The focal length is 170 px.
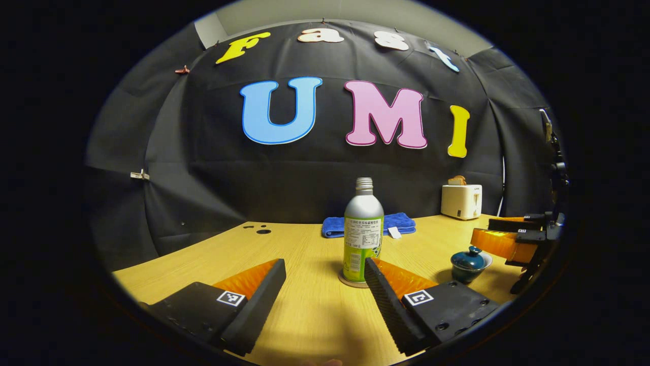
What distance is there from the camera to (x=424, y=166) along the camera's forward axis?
2.008 feet

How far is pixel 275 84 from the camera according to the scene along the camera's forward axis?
1.736 feet

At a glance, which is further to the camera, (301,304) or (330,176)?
(330,176)

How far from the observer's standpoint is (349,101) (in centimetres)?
54.8

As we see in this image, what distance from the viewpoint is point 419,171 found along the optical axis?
61.4cm

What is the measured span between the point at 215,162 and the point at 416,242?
2.634 feet

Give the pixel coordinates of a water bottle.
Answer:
(363,239)

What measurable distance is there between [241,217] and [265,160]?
0.295 m

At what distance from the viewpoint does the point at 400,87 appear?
53.9cm

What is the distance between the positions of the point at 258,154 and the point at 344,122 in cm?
35.3

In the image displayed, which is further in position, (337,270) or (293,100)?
(293,100)

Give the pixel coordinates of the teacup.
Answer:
(470,264)

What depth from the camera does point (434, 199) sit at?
2.081 feet

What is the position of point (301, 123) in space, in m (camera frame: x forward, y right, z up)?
(0.550, -0.085, 0.254)

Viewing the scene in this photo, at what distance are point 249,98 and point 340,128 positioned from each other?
41.1cm

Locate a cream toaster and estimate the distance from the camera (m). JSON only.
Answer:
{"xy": [461, 201], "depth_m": 0.527}

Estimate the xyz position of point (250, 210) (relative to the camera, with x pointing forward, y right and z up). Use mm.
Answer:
(617, -310, -118)

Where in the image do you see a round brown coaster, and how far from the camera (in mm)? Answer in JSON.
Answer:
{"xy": [346, 281], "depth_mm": 230}

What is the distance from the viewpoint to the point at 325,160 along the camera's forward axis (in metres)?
0.585

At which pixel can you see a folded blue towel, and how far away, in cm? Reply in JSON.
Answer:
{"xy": [396, 222], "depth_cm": 52.7}

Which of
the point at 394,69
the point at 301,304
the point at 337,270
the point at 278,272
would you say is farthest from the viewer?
the point at 394,69

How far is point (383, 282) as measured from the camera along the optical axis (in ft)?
0.308
